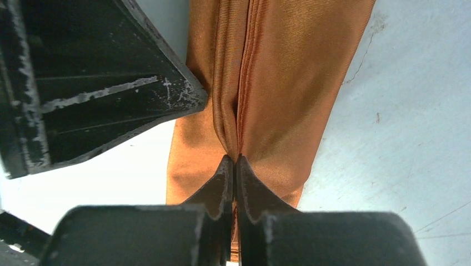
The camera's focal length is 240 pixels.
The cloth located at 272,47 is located 2.7 inches from the end effector's fingertips.
